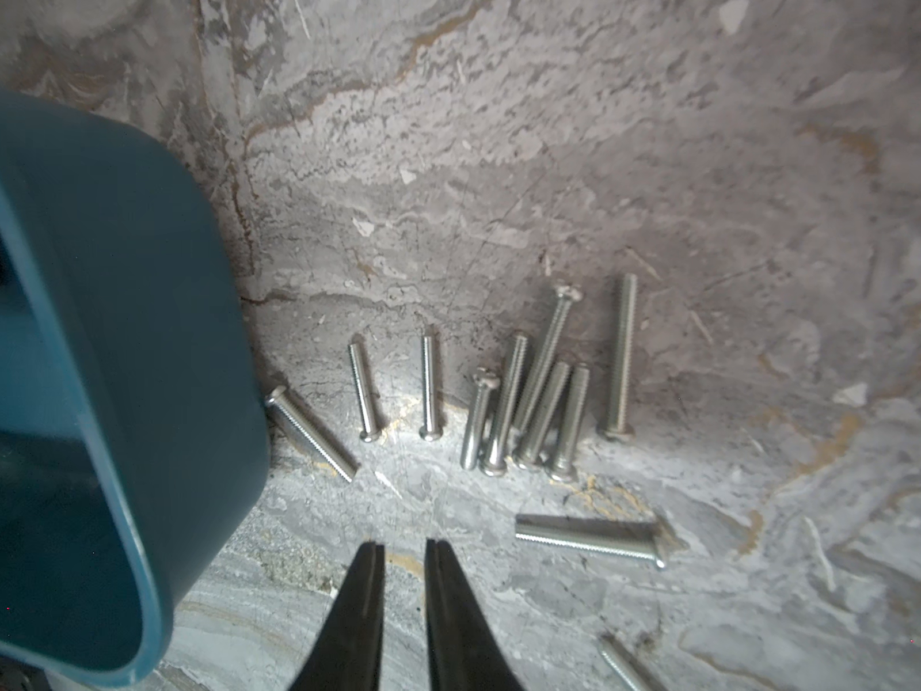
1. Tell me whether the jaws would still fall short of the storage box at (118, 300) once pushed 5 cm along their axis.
nope
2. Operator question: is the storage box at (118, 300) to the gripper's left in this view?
yep
